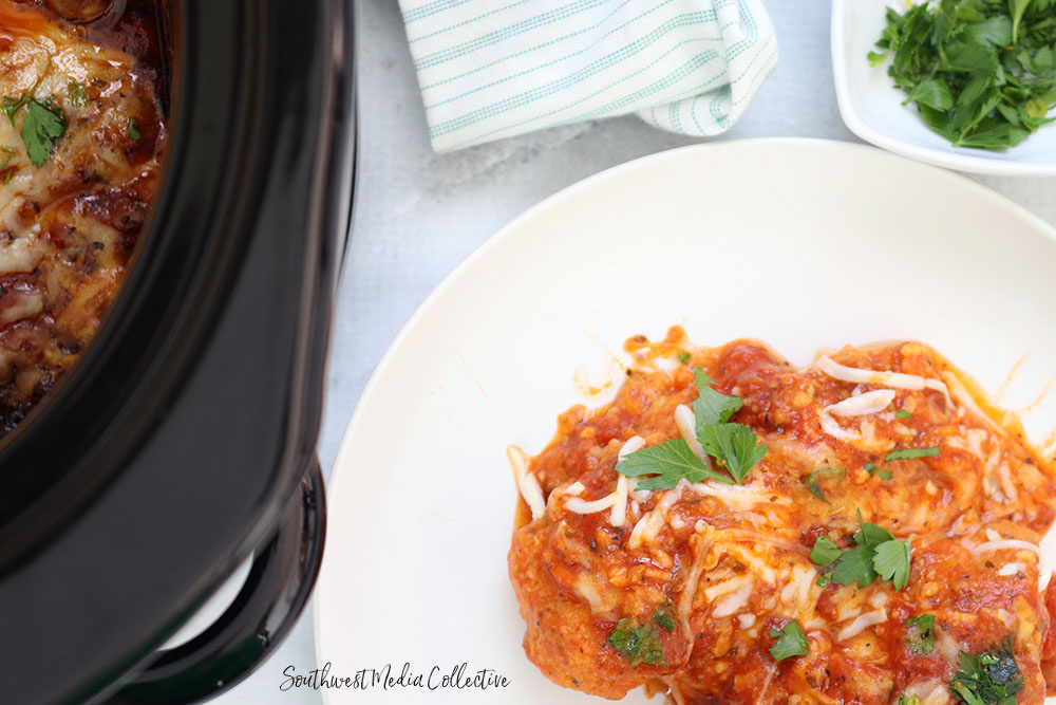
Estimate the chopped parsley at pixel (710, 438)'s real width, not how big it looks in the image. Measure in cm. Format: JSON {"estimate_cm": 3.1}
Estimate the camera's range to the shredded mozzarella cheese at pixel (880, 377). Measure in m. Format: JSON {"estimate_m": 0.392}
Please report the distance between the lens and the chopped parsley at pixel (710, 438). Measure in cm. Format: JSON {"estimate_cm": 37.7}
